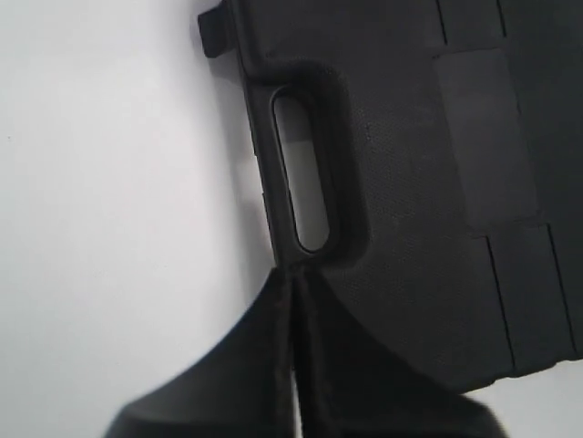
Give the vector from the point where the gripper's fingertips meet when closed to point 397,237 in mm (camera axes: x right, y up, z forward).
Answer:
(55, 11, 116)

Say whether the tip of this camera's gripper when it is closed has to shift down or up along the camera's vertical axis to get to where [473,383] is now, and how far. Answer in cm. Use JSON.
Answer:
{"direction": "down", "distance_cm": 6.5}

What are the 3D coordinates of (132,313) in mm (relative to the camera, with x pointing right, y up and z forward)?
(-92, -67, 264)

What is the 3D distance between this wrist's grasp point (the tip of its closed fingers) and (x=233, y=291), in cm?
16.1

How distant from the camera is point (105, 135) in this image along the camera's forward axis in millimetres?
269

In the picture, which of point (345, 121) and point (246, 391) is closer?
point (246, 391)

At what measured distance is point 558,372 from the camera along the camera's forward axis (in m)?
0.307

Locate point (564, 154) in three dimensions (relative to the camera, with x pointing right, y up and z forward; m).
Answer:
(0.154, 0.025, 0.254)

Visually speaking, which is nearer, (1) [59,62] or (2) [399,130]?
(2) [399,130]

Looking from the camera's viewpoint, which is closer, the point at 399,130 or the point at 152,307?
the point at 399,130

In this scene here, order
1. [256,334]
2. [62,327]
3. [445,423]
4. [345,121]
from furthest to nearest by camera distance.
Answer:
[62,327] > [345,121] > [256,334] > [445,423]

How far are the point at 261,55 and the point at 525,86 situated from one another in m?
0.148

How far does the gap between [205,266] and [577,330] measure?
0.697ft

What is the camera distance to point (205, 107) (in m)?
0.279

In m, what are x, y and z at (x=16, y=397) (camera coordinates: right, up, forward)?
(-0.153, -0.111, 0.253)

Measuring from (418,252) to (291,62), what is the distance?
119mm

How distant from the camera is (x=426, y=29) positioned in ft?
0.811

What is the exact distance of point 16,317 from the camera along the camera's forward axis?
255 millimetres

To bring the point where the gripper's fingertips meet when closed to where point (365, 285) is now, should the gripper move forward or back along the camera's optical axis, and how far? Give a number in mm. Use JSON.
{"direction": "forward", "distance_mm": 112}

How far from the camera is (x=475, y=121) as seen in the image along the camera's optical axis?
24.7 cm

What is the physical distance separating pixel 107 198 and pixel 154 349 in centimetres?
9.3

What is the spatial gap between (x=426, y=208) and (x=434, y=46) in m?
0.089

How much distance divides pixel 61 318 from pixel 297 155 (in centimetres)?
16.8

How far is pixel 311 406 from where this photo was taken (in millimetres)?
77

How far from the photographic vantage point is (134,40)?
10.83 inches

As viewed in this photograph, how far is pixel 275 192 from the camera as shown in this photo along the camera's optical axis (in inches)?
9.61

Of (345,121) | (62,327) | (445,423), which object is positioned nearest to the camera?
(445,423)
